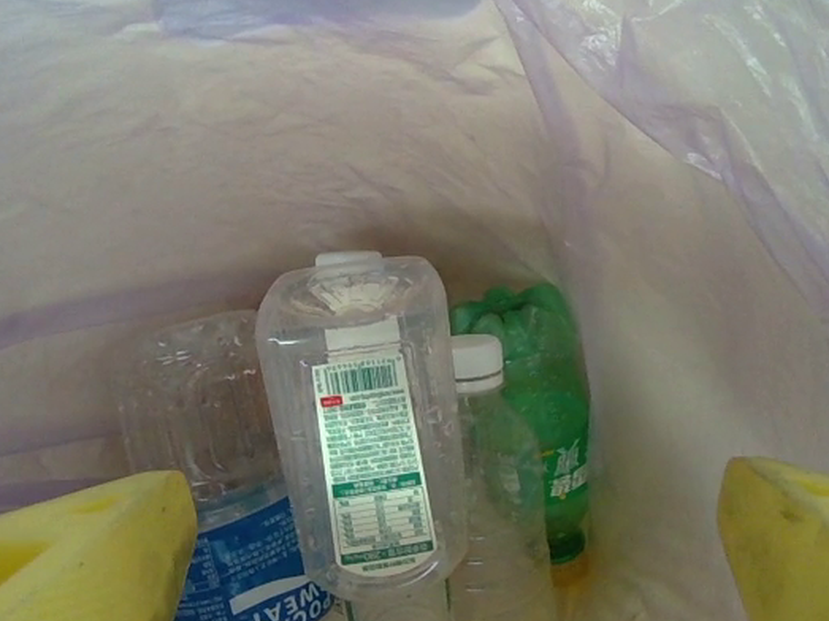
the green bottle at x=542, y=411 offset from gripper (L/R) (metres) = 0.046 right
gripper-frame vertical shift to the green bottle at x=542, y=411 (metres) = 0.123 down
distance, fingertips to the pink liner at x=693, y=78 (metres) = 0.095
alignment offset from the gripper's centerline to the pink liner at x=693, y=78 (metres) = 0.050 right and 0.052 up
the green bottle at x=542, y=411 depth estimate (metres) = 0.299
